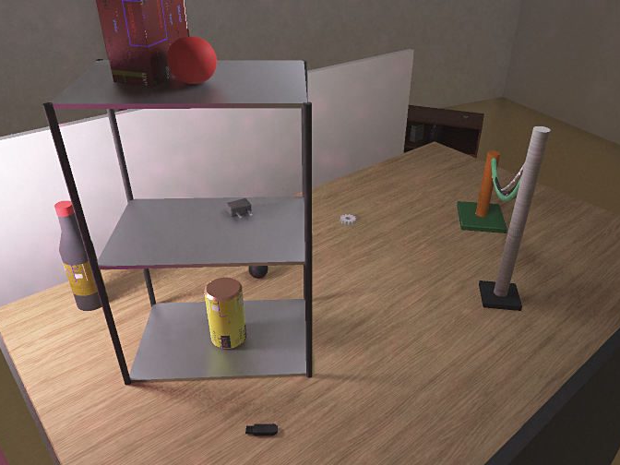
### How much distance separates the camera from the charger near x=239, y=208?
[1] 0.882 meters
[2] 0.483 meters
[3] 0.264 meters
1

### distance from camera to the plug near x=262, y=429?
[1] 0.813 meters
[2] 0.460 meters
1

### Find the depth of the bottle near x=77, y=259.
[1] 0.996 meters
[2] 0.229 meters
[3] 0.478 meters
1

